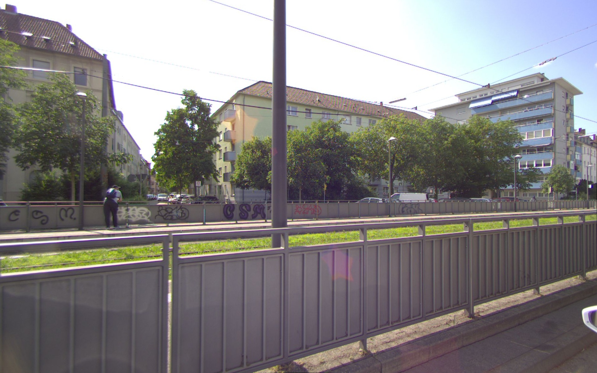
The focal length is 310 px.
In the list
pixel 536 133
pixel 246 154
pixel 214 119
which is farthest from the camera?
pixel 536 133

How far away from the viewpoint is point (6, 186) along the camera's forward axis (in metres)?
28.8

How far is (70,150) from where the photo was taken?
1656 centimetres

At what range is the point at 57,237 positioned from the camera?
8591 mm

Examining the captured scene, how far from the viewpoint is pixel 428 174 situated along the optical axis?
38.5 meters

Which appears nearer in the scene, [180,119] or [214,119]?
[180,119]

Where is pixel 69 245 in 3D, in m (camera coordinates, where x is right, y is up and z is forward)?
(-6.57, -1.56, 8.72)

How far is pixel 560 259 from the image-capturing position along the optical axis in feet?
13.9

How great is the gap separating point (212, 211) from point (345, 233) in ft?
19.0

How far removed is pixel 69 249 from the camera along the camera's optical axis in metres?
8.39

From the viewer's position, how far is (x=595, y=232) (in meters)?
4.87

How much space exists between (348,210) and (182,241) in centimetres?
966

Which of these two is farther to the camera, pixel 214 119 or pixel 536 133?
pixel 536 133

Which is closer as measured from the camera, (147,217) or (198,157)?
(147,217)

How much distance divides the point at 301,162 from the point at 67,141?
14.8m

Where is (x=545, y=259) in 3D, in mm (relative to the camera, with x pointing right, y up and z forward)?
(3227, -889, 4035)

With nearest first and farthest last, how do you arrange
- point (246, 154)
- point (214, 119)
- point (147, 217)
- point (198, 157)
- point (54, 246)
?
point (54, 246)
point (147, 217)
point (246, 154)
point (198, 157)
point (214, 119)

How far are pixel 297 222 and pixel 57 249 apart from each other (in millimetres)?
7698

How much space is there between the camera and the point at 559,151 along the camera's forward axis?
6062 centimetres

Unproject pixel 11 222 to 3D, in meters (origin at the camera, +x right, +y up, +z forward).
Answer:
(-9.38, -1.05, 9.93)

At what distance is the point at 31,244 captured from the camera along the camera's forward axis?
8.29 metres

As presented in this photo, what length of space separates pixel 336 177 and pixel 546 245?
88.8 ft

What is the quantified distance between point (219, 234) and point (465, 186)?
132ft
